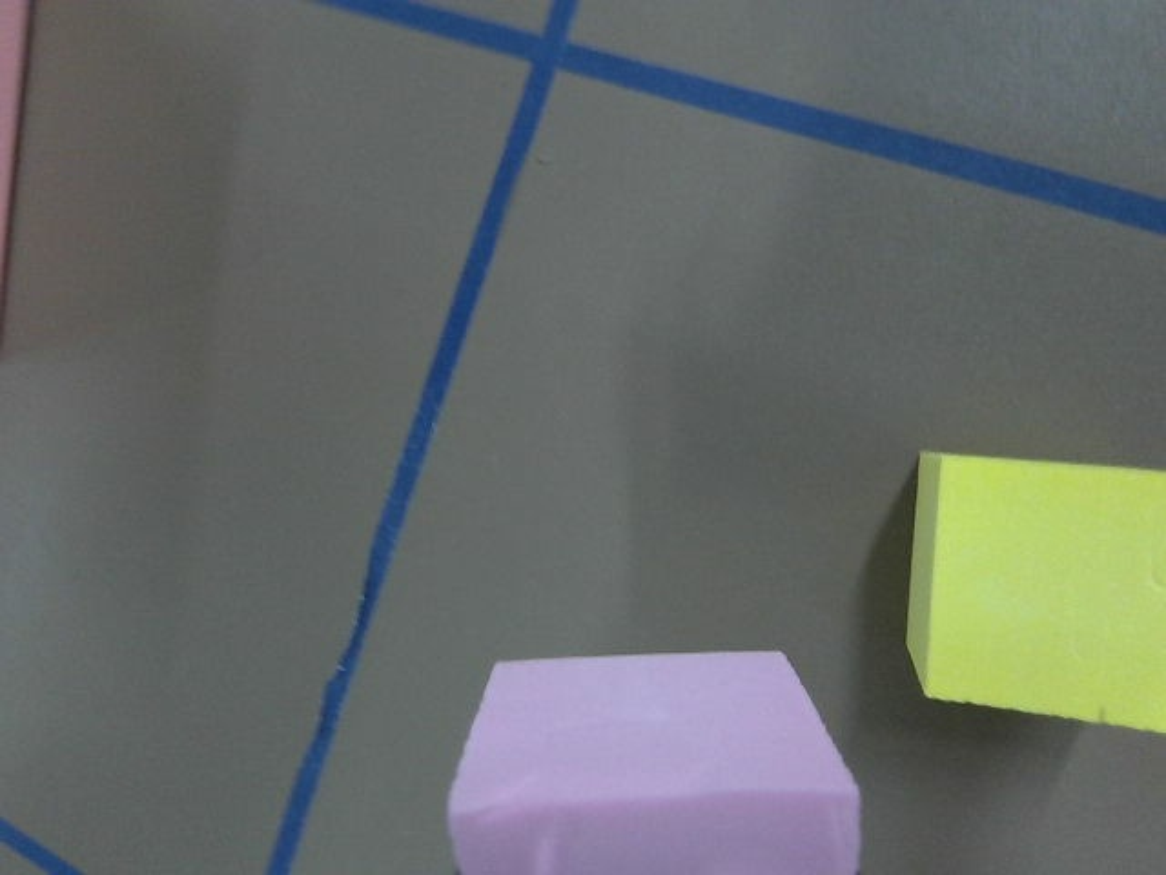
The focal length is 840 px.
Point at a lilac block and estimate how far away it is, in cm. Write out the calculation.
Location: (685, 764)
Endpoints: (461, 763), (842, 763)
Span in pixels = 842 - 461 = 381 px
Physical span ≈ 4.9 cm
Depth = focal length · physical span / span in pixels = 840 · 4.9 / 381 = 10.8 cm
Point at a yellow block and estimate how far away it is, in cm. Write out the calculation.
Location: (1039, 564)
Endpoints: (1033, 712), (1053, 463)
Span in pixels = √((1053 - 1033)² + (712 - 463)²) = 250 px
Physical span ≈ 6.3 cm
Depth = focal length · physical span / span in pixels = 840 · 6.3 / 250 = 21.2 cm
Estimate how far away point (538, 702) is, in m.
0.13
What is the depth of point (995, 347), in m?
0.27
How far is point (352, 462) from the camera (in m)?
0.33
